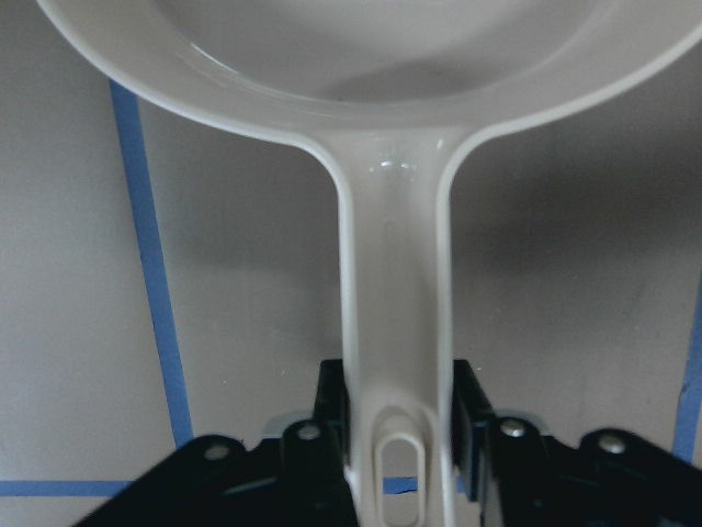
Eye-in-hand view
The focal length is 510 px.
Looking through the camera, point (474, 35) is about 184 millimetres away.
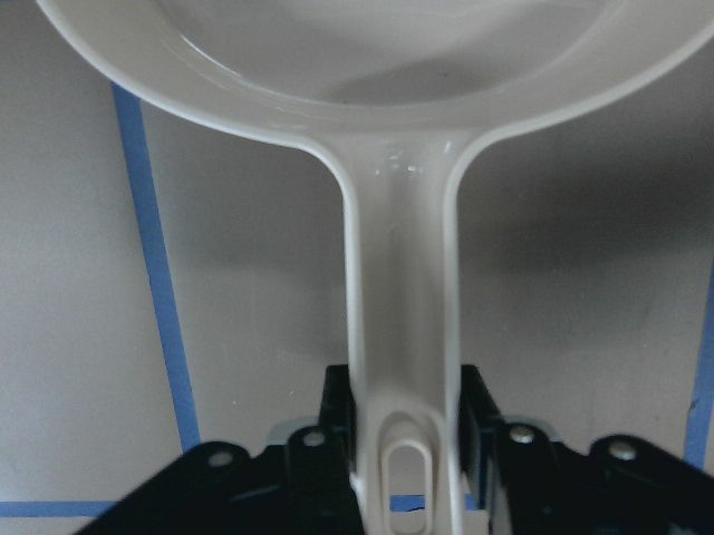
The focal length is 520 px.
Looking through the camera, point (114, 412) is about 244 millimetres away.
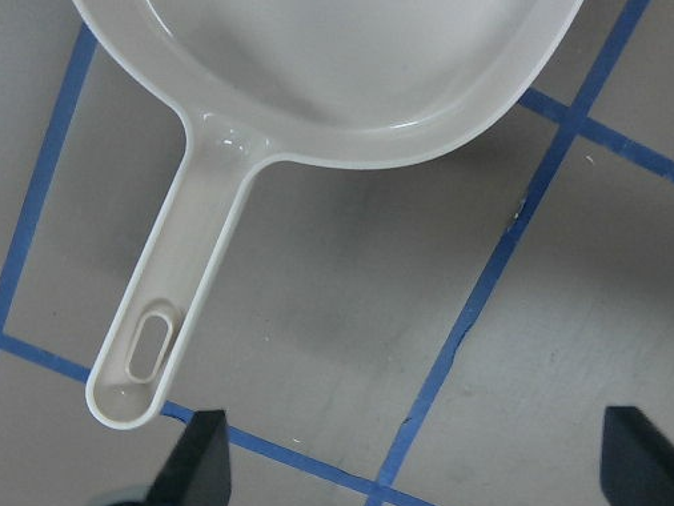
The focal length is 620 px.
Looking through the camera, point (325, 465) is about 365 millimetres away.
